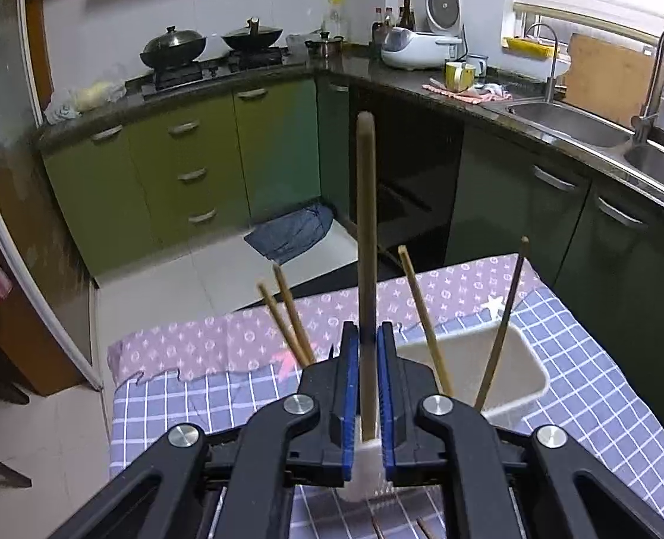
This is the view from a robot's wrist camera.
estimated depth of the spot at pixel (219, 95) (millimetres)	1358
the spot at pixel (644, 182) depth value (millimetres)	552
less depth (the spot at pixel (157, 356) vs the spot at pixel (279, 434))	spot at pixel (279, 434)
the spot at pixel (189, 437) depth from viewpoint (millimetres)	71
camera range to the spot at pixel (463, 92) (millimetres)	973
